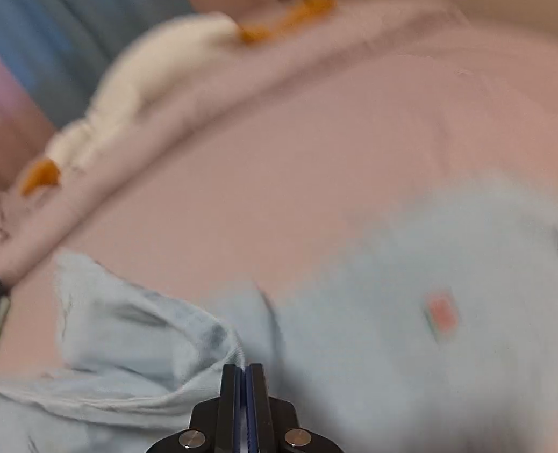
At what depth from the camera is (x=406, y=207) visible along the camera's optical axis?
25.2 centimetres

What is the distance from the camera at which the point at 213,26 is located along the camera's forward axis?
0.673m

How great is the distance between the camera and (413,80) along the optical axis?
0.415 metres

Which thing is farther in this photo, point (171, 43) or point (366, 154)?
point (171, 43)

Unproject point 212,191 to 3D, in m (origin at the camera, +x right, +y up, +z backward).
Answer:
(-0.083, 0.045, -0.414)

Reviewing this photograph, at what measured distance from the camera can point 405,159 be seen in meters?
0.296

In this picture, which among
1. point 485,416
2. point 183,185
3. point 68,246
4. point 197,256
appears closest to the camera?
point 485,416

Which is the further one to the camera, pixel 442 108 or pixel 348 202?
pixel 442 108

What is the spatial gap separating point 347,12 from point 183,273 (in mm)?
688

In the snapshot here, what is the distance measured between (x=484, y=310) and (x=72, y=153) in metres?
0.902

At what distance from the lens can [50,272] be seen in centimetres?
51.3

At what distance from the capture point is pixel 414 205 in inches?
9.83

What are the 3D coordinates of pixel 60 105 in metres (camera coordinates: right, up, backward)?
(-0.882, 0.562, -1.118)

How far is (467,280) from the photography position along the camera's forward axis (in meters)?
0.184

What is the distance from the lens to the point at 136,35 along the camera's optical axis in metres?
1.106

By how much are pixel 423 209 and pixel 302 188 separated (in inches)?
5.02

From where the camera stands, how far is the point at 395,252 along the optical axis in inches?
8.85

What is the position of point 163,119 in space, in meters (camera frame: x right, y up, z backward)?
(-0.210, 0.209, -0.580)

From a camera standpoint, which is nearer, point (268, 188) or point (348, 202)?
point (348, 202)

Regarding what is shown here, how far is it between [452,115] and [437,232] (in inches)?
6.98

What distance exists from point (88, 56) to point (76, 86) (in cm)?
13.9

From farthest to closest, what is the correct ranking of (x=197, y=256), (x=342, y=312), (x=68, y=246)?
(x=68, y=246)
(x=197, y=256)
(x=342, y=312)

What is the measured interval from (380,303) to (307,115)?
13.15 inches
